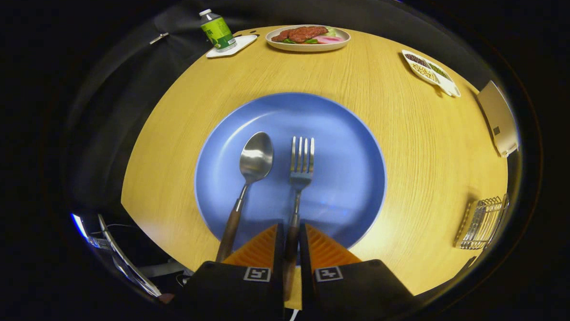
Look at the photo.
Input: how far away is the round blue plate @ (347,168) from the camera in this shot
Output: 0.155 meters
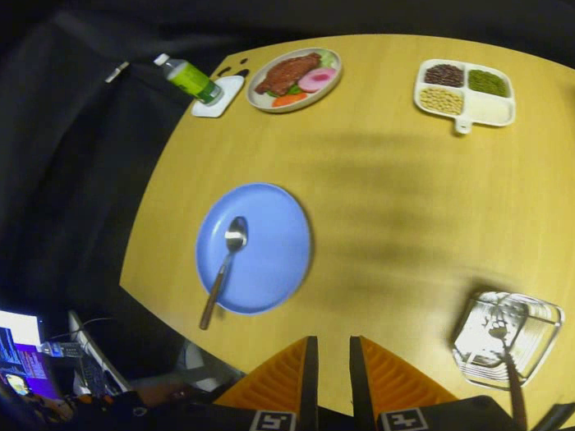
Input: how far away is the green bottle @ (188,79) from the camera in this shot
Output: 0.495 meters
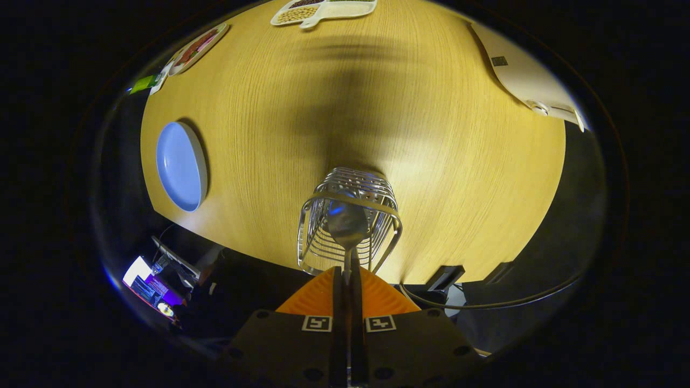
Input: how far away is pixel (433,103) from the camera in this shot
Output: 0.150 meters
